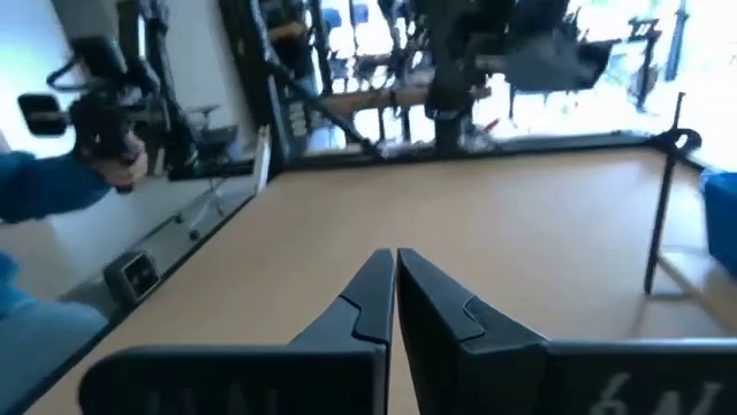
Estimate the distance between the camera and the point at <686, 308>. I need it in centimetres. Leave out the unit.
32.9
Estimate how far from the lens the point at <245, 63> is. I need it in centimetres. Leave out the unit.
71.7
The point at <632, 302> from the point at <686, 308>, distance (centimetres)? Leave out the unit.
4.0
